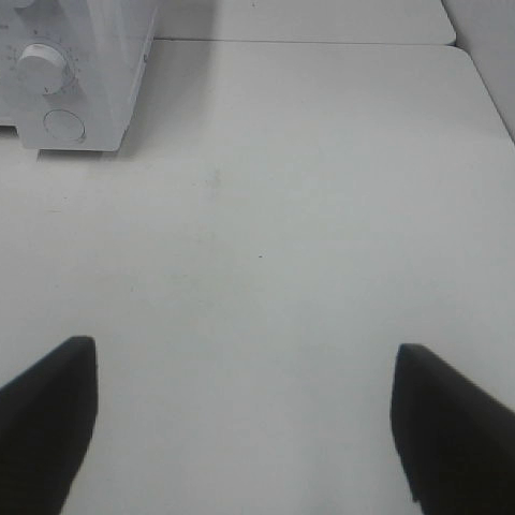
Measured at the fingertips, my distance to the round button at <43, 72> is 389 mm.
